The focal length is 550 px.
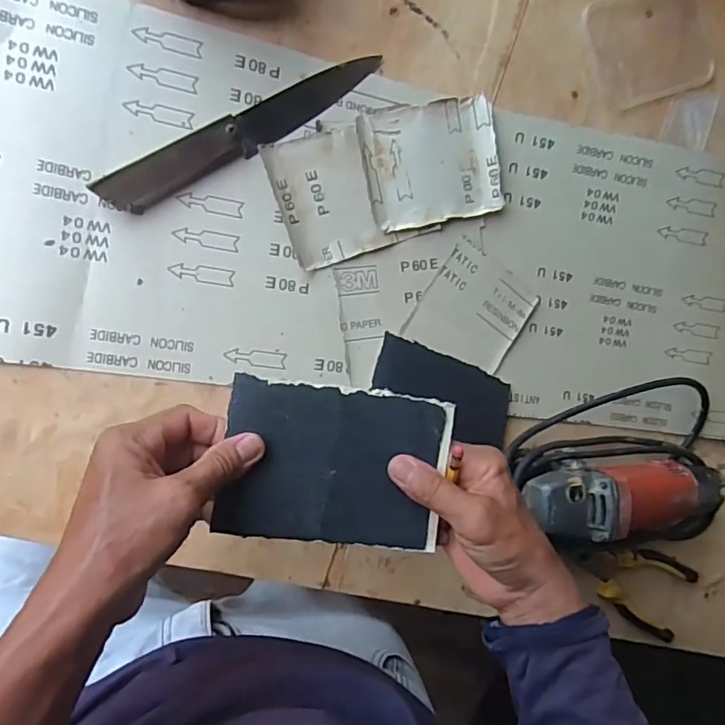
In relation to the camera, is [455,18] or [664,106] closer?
[455,18]

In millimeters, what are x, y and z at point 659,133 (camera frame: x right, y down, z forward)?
(346, -267, 638)

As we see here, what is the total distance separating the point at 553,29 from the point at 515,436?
434mm

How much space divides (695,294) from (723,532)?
310mm

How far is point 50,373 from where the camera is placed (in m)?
0.437

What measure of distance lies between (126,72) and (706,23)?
0.656 m

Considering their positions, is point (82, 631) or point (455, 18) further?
point (455, 18)

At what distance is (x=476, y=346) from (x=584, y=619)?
27.4cm

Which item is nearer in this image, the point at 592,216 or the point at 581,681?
the point at 581,681

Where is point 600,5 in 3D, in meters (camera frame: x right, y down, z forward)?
(0.262, -0.393, 0.601)

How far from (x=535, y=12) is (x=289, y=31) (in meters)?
0.269

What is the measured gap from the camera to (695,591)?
2.212 ft

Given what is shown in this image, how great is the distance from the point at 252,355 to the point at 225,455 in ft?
0.515

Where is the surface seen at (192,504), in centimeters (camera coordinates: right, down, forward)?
(-9.5, 7.9, 30.9)

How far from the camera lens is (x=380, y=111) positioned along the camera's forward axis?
0.511 meters

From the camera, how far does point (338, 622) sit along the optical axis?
1.711 ft

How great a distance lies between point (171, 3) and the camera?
454 mm

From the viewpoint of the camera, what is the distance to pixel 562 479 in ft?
1.726

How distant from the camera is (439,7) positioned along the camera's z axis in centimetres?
53.8

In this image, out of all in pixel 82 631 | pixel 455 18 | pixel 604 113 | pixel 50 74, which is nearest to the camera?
pixel 82 631

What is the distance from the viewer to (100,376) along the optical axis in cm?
44.9

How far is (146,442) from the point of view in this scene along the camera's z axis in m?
0.329

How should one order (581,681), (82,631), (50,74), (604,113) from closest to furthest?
(82,631) < (581,681) < (50,74) < (604,113)
